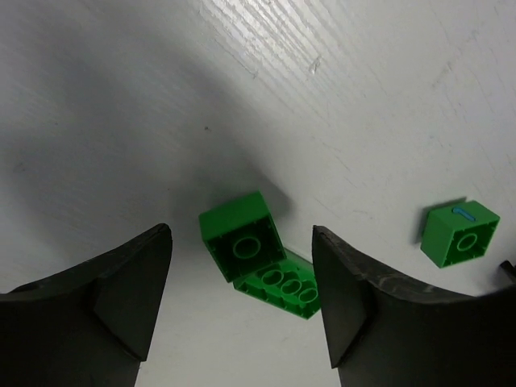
Input: To grasp the green square brick near x=240, y=238, what opening width is needed, in centimetres? No need to be exact.
Output: 3 centimeters
Input: What is the depth value of the green square brick near x=240, y=238, in centimetres? No need to be exact.
Output: 14 centimeters
Input: camera to the small green brick near x=459, y=230 distance pls
Report lengths in centimetres. No need to be exact.
Output: 17 centimeters
